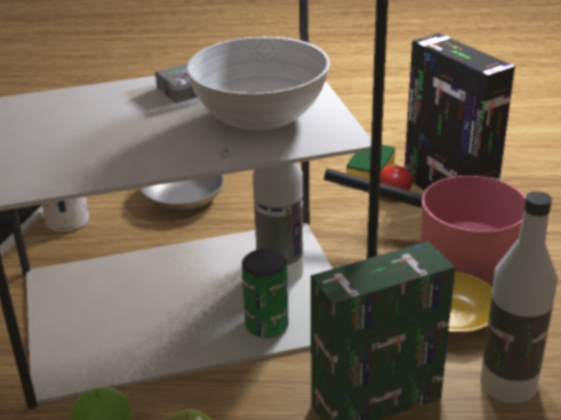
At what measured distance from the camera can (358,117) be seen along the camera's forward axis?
1.874 meters

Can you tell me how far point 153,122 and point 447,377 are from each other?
1.774 ft

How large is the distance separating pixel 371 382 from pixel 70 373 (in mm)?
433

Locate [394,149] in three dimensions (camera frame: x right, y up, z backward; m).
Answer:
(0.222, 0.119, -1.675)

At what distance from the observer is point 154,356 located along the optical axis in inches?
48.51

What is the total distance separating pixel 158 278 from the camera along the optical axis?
4.558ft

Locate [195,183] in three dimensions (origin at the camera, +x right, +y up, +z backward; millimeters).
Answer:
(-164, 50, -1639)

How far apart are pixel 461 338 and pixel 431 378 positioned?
15.1cm

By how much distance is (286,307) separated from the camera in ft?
4.091

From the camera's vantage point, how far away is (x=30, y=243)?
58.80 inches

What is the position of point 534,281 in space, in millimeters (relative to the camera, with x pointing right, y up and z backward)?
(309, -88, -1048)

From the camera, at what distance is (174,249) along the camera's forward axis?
4.777ft

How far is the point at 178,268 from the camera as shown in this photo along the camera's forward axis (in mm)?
1411

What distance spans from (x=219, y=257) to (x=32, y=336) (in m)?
0.334

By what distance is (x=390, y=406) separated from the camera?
1124 mm

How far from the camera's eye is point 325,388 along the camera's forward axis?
108.1cm
